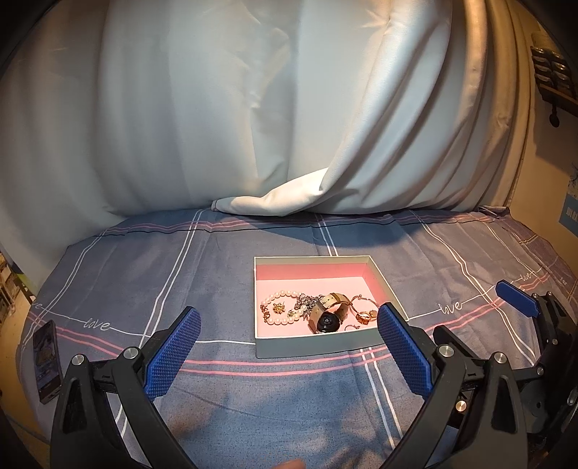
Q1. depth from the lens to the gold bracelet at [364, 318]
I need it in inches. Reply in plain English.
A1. The gold bracelet at [364, 318] sits about 12.3 inches away.

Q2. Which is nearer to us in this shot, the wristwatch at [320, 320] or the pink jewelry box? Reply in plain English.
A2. The wristwatch, by the look of it.

